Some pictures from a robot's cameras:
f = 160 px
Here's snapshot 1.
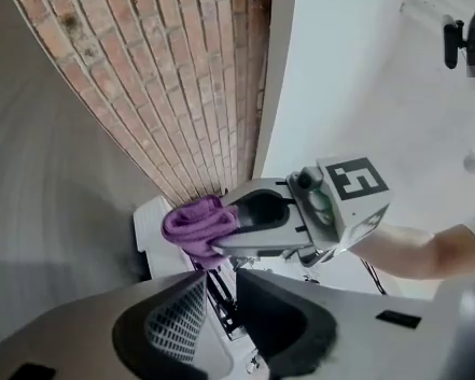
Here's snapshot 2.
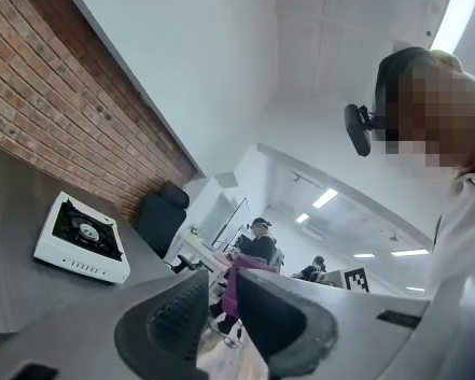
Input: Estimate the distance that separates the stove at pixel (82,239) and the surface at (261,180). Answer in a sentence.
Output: The surface at (261,180) lies at a distance from the stove at pixel (82,239) of about 3698 millimeters.
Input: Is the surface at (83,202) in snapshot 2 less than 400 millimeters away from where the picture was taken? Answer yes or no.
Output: no
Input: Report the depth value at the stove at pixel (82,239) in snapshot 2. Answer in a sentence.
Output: Seen from the camera, the stove at pixel (82,239) in snapshot 2 lies at a depth of 326 millimeters.
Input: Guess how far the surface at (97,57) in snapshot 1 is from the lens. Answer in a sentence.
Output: The camera sees the surface at (97,57) in snapshot 1 at a depth of 259 millimeters.
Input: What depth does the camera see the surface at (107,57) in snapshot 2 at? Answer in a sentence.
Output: Relative to the camera, the surface at (107,57) in snapshot 2 sits at a depth of 527 millimeters.
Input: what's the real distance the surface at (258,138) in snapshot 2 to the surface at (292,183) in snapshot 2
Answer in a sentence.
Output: The surface at (292,183) in snapshot 2 lies at a distance from the surface at (258,138) in snapshot 2 of about 2645 millimeters.
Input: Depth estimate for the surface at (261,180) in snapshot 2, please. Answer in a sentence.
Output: The surface at (261,180) in snapshot 2 has a depth from the camera of 3869 millimeters.
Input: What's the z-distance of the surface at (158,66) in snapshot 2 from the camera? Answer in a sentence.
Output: The estimated depth of the surface at (158,66) in snapshot 2 from the camera is 688 millimeters.
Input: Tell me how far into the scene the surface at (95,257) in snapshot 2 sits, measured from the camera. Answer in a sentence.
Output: Seen from the camera, the surface at (95,257) in snapshot 2 lies at a depth of 316 millimeters.
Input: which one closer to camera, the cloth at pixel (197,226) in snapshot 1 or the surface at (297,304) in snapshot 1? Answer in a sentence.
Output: In the comparison between the cloth at pixel (197,226) in snapshot 1 and the surface at (297,304) in snapshot 1, the closer to the camera is the surface at (297,304) in snapshot 1.
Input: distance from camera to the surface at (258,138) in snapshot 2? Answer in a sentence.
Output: The distance from the camera to the surface at (258,138) in snapshot 2 comes out to 1925 millimeters.
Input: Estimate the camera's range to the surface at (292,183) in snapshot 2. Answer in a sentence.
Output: Along the camera's viewing axis, the surface at (292,183) in snapshot 2 is 4245 millimeters out.
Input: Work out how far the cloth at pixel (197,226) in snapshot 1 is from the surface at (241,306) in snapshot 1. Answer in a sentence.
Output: The vector from the cloth at pixel (197,226) in snapshot 1 to the surface at (241,306) in snapshot 1 has a length of 75 millimeters.
